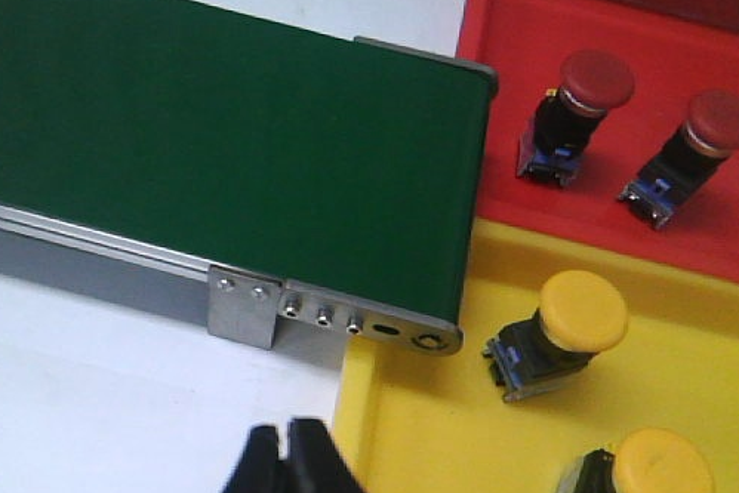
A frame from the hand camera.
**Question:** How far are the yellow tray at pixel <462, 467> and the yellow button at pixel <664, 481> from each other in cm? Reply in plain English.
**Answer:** The segment joining the yellow tray at pixel <462, 467> and the yellow button at pixel <664, 481> has a length of 9.2 centimeters.

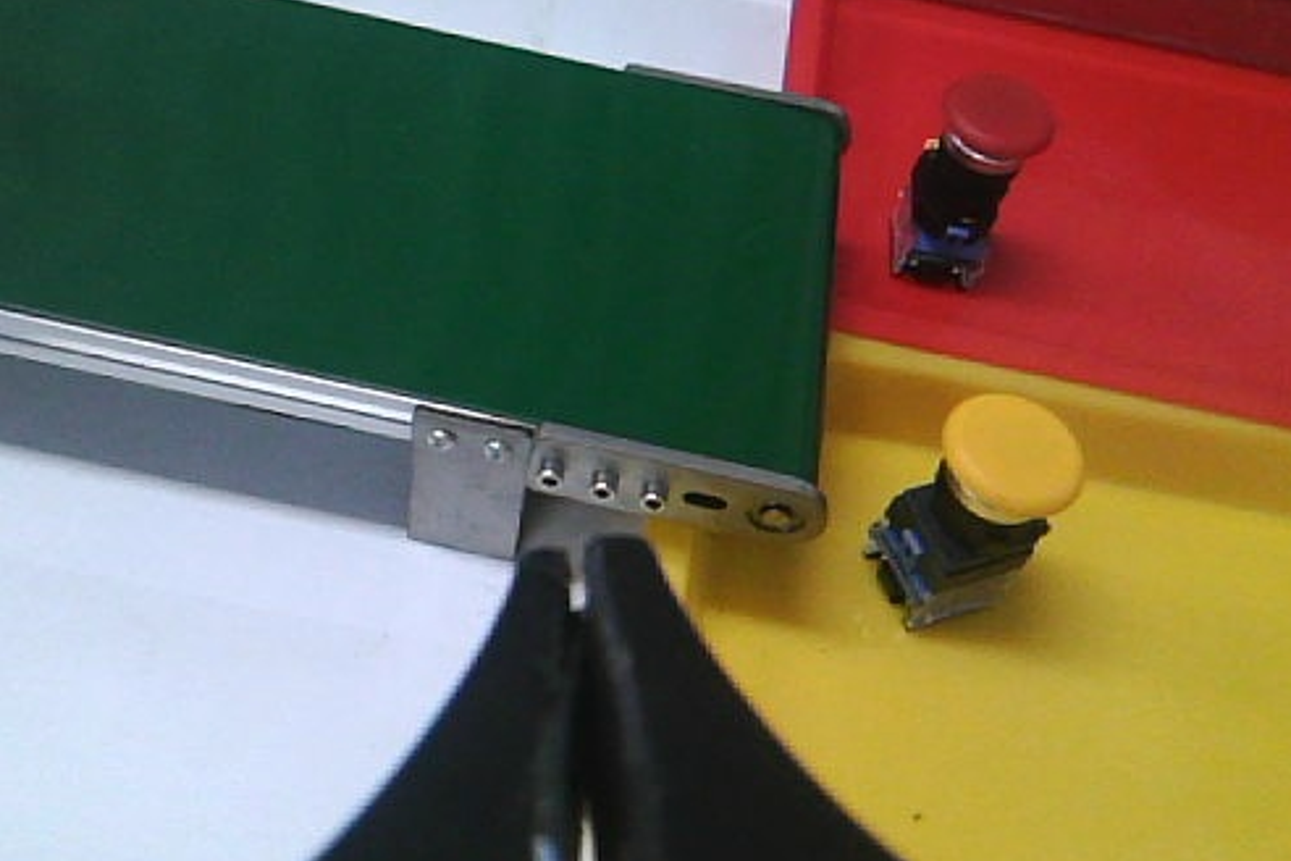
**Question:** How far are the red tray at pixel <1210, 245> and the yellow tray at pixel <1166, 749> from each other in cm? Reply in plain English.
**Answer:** The segment joining the red tray at pixel <1210, 245> and the yellow tray at pixel <1166, 749> has a length of 21.7 centimeters.

